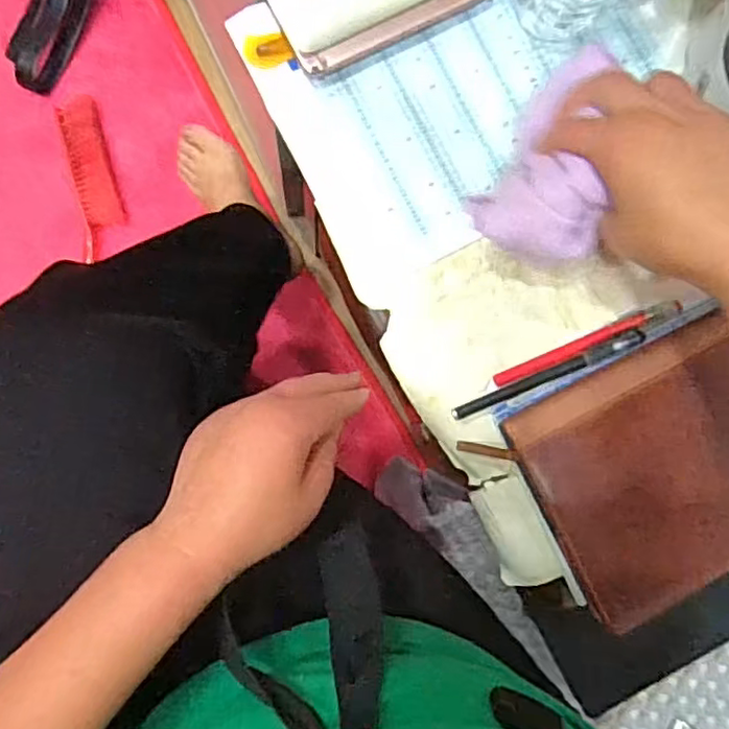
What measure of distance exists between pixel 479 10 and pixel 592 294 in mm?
226

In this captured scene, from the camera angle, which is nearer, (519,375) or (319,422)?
(319,422)

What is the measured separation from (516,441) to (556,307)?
0.352ft

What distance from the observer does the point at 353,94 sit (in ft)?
1.522

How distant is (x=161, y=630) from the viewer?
1.049 feet

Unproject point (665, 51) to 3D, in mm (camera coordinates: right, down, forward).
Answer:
(228, -236, 482)

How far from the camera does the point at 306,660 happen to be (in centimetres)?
34.8

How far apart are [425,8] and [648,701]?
573 millimetres

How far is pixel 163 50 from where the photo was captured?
1043 millimetres

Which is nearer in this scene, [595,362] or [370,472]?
[595,362]

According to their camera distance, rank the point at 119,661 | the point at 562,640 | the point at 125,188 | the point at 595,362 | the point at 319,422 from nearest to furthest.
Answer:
the point at 119,661, the point at 319,422, the point at 595,362, the point at 562,640, the point at 125,188

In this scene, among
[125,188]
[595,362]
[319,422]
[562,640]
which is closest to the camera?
[319,422]

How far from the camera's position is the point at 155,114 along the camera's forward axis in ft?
3.393

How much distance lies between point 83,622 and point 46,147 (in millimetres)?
935

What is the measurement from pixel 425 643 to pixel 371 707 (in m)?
0.079

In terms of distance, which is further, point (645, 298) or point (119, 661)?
point (645, 298)

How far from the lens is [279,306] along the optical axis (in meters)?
0.987

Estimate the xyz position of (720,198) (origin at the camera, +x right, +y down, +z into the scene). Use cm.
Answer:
(17.2, -8.0, 31.3)

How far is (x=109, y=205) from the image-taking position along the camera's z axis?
1009 mm

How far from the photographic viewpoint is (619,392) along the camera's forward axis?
430 millimetres

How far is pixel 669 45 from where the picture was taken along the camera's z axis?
48.1 centimetres

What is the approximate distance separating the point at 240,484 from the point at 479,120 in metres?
0.311

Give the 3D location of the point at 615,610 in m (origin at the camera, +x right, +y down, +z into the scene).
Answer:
(0.158, 0.154, 0.422)
